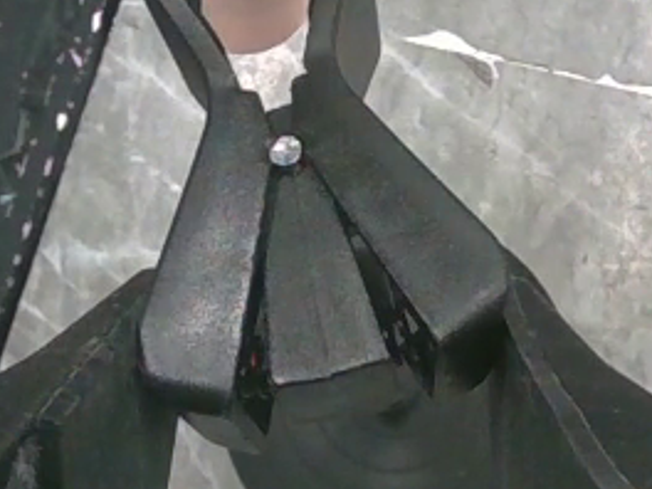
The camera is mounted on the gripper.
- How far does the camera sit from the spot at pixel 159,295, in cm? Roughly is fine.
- 13 centimeters.
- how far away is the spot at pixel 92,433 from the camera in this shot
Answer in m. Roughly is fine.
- 0.10 meters.
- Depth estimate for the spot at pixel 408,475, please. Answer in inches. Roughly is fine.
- 13 inches.
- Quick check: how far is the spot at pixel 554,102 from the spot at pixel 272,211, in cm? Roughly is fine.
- 24 centimeters.
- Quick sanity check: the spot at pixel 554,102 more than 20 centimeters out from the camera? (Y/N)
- Y.
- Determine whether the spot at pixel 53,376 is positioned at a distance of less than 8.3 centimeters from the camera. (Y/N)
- N.
